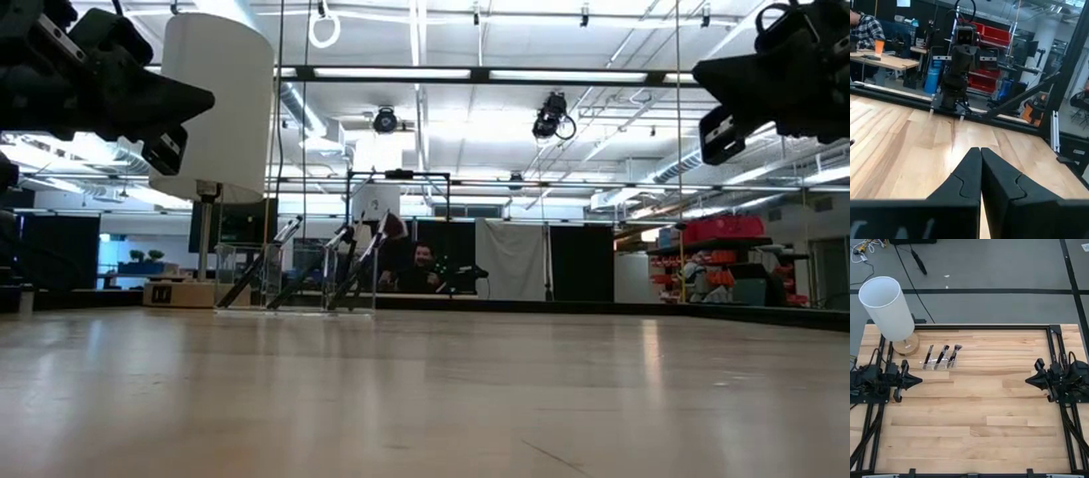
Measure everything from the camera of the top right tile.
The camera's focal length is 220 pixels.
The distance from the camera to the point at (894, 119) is 24.1 inches.
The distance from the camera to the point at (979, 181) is 2.8 inches.
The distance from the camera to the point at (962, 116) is 29.5 inches.
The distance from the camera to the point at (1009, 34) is 171.5 inches.
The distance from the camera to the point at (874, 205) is 1.3 inches.
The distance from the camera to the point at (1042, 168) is 22.3 inches.
